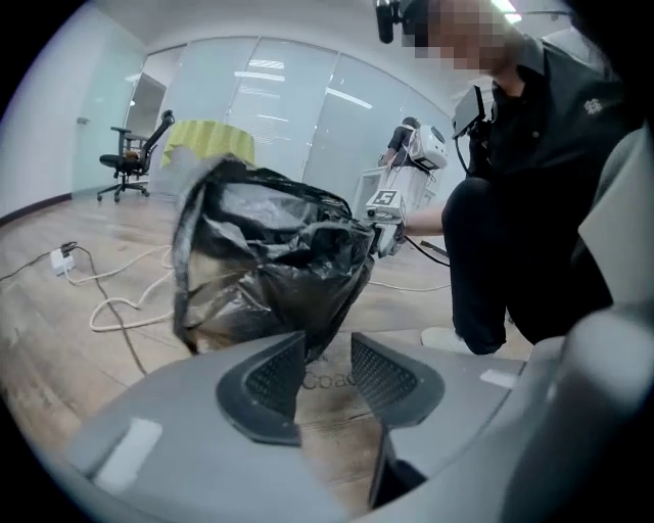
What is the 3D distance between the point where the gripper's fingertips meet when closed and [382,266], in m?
0.895

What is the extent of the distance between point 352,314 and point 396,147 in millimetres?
1531

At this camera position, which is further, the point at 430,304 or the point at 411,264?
the point at 411,264

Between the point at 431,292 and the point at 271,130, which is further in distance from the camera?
the point at 271,130

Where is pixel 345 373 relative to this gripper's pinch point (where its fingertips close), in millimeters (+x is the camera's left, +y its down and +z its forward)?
(-32, 175, 155)

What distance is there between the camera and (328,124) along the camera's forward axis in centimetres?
161.8

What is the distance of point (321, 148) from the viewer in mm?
1750

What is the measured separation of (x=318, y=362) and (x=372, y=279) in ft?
1.722

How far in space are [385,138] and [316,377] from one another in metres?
2.641

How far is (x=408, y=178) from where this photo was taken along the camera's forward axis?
3.819 ft

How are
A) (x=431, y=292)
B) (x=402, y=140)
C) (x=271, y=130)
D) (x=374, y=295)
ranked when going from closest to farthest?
(x=374, y=295) < (x=431, y=292) < (x=402, y=140) < (x=271, y=130)

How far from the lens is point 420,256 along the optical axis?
1.511 m

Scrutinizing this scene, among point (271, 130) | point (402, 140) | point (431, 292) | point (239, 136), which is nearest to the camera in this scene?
point (431, 292)

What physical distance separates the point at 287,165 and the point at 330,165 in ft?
1.838

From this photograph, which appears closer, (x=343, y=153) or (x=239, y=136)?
(x=239, y=136)

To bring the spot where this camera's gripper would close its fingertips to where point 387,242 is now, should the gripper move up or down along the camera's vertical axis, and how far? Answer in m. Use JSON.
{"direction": "up", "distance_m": 0.088}

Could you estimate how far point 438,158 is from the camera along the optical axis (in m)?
1.020

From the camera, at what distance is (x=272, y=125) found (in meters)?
1.501

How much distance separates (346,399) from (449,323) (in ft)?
1.832

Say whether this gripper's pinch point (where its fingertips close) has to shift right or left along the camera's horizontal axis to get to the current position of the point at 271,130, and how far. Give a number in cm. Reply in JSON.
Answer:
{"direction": "left", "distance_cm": 68.3}

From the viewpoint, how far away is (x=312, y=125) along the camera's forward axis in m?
1.594

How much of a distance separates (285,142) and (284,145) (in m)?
0.042

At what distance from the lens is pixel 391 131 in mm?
1757

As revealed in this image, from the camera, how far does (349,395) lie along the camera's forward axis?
0.222 m

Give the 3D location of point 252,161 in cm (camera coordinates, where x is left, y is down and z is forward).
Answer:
(73.7, -98.5, 132.9)

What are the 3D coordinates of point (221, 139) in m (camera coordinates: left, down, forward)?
(0.818, -0.939, 0.889)

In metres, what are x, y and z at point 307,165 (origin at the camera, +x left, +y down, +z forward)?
(0.242, -1.207, 1.819)
